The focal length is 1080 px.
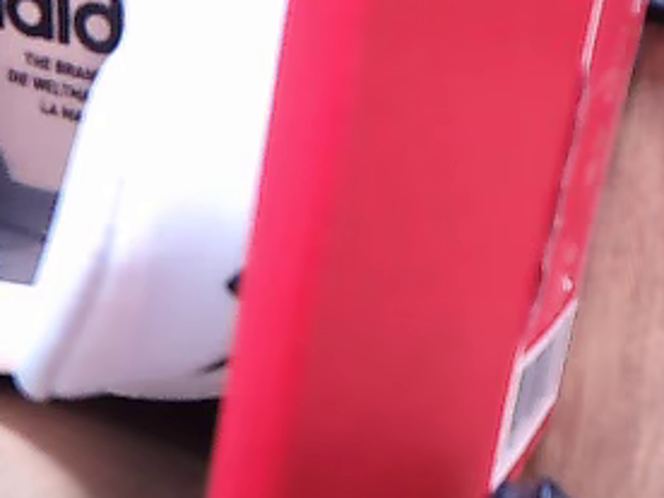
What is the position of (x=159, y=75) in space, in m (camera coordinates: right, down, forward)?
(-0.018, -0.019, 0.124)

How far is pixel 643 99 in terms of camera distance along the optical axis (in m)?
0.179

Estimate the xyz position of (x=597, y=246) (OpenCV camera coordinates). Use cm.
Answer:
(4.6, -0.1, 18.5)

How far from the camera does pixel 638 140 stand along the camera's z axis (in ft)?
0.590

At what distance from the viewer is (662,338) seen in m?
0.182

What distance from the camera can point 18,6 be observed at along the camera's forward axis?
0.176 metres

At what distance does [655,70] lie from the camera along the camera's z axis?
0.582 feet

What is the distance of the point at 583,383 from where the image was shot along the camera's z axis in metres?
0.188

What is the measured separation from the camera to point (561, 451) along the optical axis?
7.52 inches

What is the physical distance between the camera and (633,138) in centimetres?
18.0

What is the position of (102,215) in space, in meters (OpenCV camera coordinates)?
(-0.024, -0.004, 0.123)

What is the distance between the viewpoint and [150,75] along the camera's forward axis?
0.405 feet
